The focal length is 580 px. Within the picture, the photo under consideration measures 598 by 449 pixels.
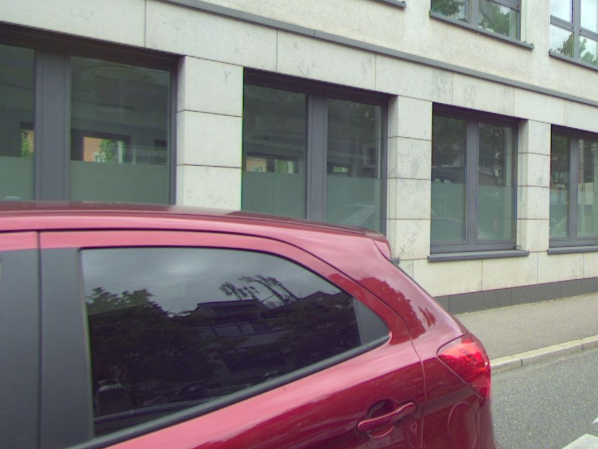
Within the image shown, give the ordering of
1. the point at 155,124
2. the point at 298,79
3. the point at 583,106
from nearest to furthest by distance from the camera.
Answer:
the point at 155,124, the point at 298,79, the point at 583,106

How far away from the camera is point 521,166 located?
8.70m

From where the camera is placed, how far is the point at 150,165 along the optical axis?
19.2 ft

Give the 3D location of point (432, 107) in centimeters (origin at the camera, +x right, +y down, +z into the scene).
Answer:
(175, -148, 742)

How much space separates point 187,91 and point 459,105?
3.94m

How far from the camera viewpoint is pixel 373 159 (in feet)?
23.8

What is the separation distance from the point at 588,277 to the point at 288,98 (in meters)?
5.81

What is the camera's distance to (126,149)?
5.73 meters

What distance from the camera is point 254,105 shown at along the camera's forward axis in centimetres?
958

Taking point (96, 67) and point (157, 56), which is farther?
point (96, 67)

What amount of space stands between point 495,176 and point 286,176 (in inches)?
142

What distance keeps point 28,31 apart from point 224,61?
1.65 m

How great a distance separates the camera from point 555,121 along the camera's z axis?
907cm

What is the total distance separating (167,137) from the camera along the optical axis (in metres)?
5.90

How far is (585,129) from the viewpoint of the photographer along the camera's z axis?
9.53 metres

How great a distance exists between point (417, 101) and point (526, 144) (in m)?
2.42

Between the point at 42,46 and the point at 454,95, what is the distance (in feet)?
15.9

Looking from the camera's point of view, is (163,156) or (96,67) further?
(96,67)

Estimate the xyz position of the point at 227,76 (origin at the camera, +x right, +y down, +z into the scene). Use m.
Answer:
(-0.69, -1.42, 5.97)

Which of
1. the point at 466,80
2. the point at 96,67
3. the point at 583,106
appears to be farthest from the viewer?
the point at 583,106

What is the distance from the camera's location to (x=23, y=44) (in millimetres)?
5232

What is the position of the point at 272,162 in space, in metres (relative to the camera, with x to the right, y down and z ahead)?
(-0.26, -0.65, 6.50)
